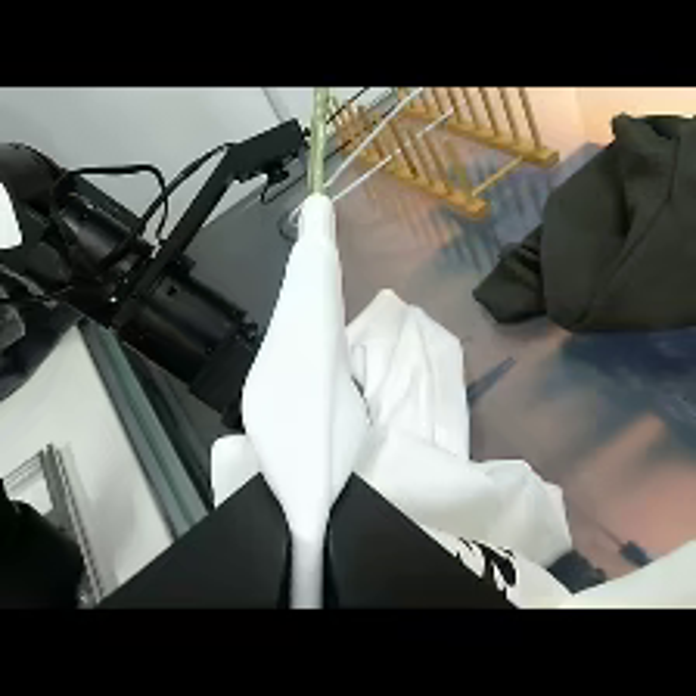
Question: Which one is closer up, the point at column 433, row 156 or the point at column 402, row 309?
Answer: the point at column 402, row 309

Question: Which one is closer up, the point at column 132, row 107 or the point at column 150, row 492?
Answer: the point at column 150, row 492

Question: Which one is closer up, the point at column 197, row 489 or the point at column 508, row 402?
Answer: the point at column 508, row 402

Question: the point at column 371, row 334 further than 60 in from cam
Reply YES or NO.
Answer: NO

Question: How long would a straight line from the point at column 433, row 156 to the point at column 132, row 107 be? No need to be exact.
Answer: 20 in

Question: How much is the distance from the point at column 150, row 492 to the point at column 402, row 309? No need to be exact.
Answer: 13 in

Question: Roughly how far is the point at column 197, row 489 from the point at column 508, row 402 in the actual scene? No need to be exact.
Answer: 13 in

